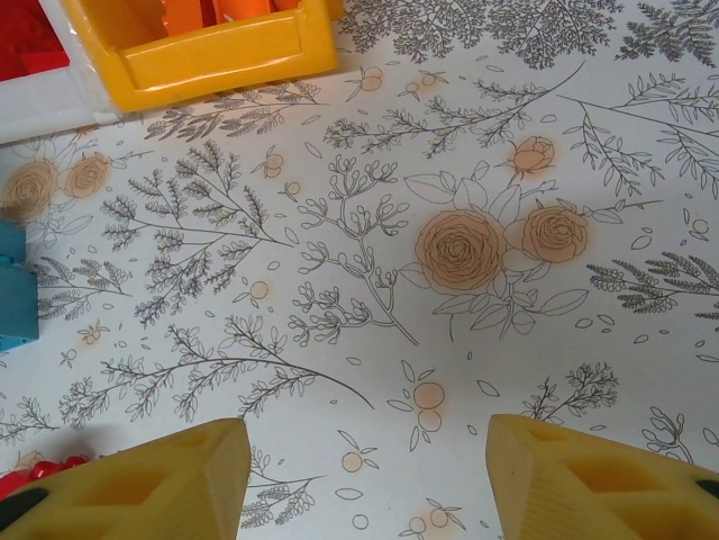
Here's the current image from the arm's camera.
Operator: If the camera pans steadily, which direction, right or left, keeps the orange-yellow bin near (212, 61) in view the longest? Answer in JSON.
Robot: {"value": "left"}
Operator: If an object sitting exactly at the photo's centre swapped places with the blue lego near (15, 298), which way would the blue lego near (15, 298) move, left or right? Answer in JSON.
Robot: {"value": "right"}
